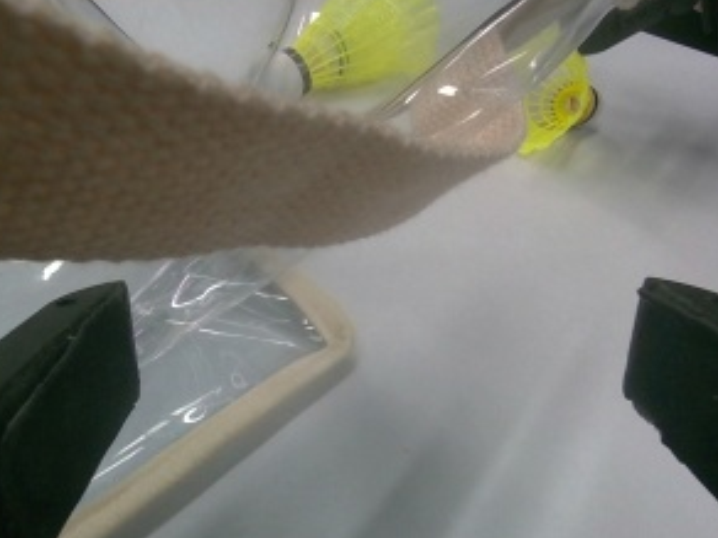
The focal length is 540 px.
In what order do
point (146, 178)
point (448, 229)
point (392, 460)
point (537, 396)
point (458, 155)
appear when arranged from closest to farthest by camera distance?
point (146, 178), point (458, 155), point (392, 460), point (537, 396), point (448, 229)

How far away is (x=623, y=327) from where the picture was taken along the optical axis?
0.22 metres

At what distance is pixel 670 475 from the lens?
177mm

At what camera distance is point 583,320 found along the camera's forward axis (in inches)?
8.68

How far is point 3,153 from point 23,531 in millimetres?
46

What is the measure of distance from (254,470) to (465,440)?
66mm

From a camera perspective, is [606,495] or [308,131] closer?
[308,131]

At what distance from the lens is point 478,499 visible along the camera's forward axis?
6.16 inches

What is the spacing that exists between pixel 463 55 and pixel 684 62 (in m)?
0.47

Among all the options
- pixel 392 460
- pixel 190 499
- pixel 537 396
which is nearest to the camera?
pixel 190 499

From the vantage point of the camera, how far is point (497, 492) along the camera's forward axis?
0.16m

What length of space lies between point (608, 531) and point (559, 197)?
173mm

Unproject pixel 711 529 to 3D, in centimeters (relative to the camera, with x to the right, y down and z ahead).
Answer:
(10.6, 7.8, 16.6)

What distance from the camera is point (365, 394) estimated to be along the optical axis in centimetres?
17.4

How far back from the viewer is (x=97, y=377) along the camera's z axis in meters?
0.07

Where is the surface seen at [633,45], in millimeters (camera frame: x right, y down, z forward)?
(246, -202, 493)

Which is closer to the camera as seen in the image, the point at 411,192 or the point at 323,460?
the point at 411,192

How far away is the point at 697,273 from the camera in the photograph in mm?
259

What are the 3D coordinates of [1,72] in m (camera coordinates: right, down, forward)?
(-0.023, -0.013, 0.033)

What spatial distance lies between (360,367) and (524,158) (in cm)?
18.2

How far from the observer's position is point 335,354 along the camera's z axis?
0.17m

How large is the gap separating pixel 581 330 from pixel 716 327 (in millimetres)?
146
